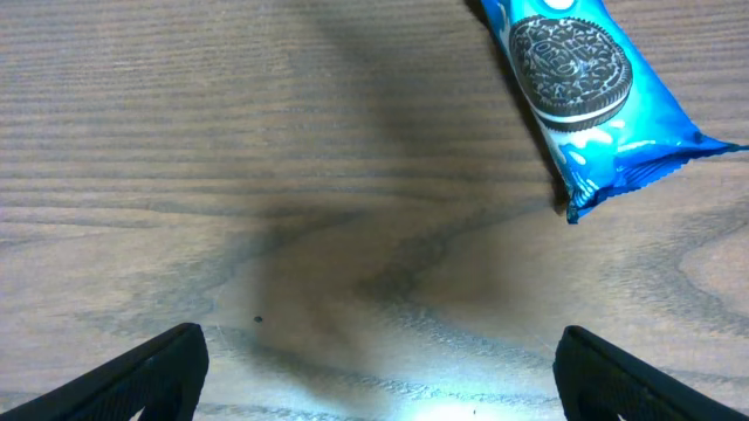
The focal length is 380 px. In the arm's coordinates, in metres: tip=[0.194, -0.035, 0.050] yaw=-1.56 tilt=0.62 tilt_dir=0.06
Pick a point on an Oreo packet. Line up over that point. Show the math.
Oreo packet: at (623, 135)
Where the gripper would land: (380, 317)
Offset right in the image ≈ 0.083 m
Offset up in the image ≈ 0.064 m
Image right, in the arm's axes = (cos(yaw), sin(yaw)) = (cos(-1.56), sin(-1.56)) = (0.011, -1.000)
Image up, in the arm's axes = (-sin(yaw), cos(yaw)) = (1.000, 0.011)
Move = offset right × image right + offset up × image up = 0.083 × (0.011, -1.000) + 0.064 × (1.000, 0.011) = (0.065, -0.082) m
Goal = tip + move = (0.194, -0.035) + (0.065, -0.082) = (0.259, -0.117) m
Distance to move = √(0.065² + (-0.082)²) = 0.105 m
Lined up to begin with (within 0.02 m)? 0.105 ≥ 0.02, so no
